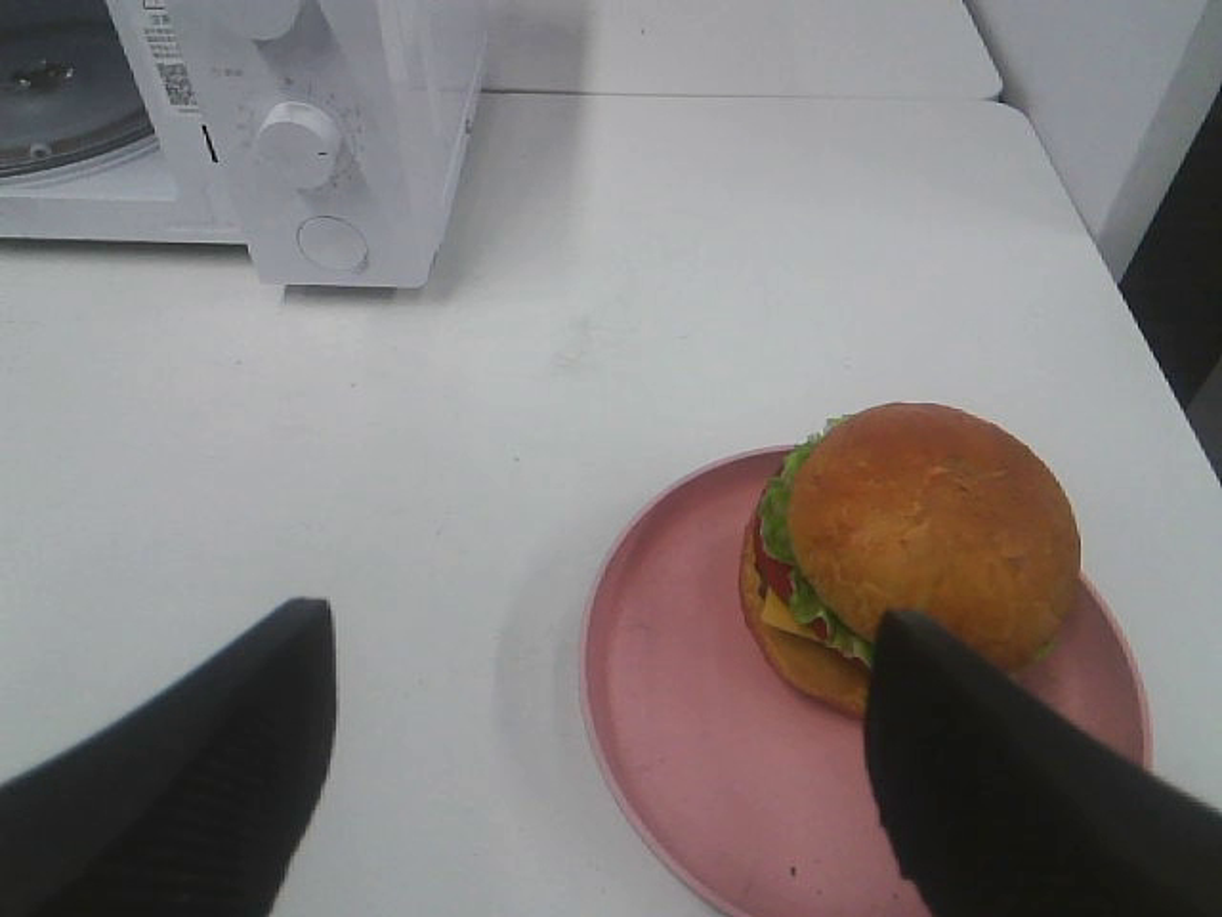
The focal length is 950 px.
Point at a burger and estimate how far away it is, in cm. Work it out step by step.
Pixel: (927, 526)
Edges: (741, 596), (1069, 505)
Span in pixels = √((1069 − 741)² + (596 − 505)²) = 340 px
True span ≈ 12.2 cm
Depth = focal length × true span ÷ span in pixels = 950 × 12.2 ÷ 340 = 34.1 cm
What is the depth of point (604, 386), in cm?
49.8
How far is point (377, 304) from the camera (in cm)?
54.3
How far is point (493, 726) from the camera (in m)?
0.37
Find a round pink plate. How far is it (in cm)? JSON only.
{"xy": [669, 652], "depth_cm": 38.5}
